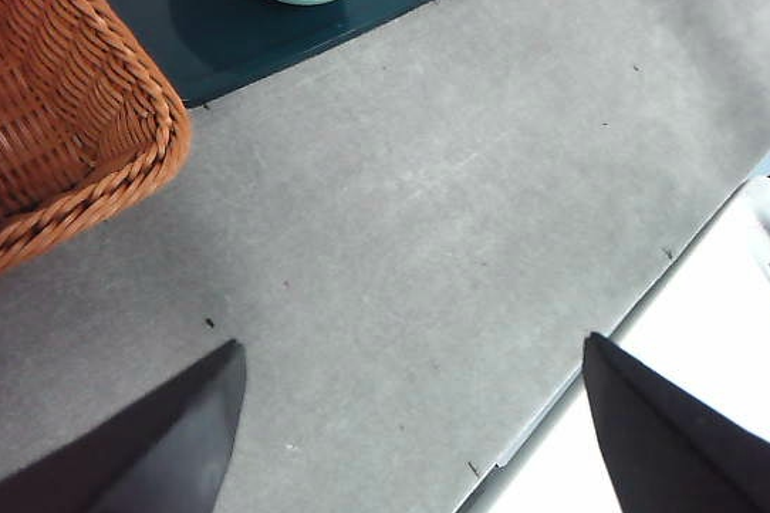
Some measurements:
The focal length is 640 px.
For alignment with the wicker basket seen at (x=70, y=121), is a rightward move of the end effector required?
No
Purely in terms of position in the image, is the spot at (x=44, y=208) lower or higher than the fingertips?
Higher
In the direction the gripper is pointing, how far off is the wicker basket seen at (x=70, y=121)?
0.205 m
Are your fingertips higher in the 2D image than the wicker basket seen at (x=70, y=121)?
No
